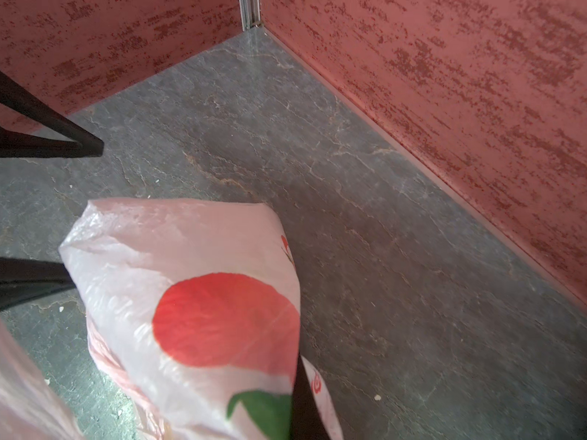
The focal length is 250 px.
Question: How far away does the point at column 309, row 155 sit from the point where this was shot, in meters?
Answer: Around 0.434 meters.

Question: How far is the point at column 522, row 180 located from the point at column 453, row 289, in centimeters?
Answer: Around 16.1 centimeters.

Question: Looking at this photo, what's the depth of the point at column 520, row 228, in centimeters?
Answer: Around 38.4 centimeters.

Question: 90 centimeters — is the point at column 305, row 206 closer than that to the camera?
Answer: Yes.

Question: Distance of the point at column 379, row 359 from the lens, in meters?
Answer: Around 0.317 meters.

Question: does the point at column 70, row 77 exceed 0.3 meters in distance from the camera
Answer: Yes.

